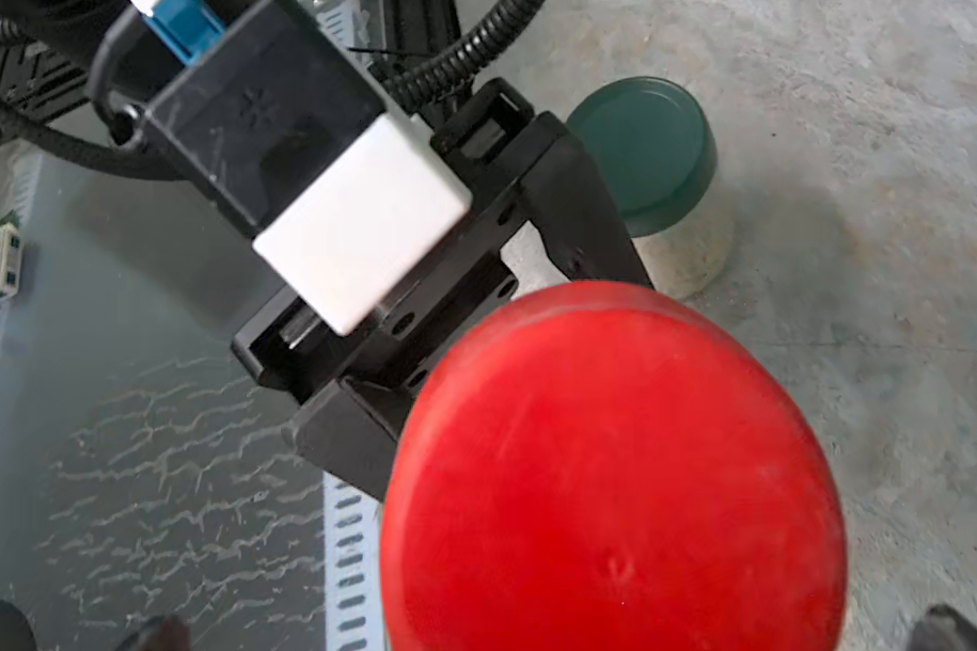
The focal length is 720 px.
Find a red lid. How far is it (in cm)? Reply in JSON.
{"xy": [612, 521], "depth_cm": 8.6}
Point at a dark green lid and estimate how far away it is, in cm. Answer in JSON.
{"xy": [640, 125], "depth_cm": 37.1}
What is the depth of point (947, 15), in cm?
46.8
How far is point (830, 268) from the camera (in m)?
0.423
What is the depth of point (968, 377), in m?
0.374
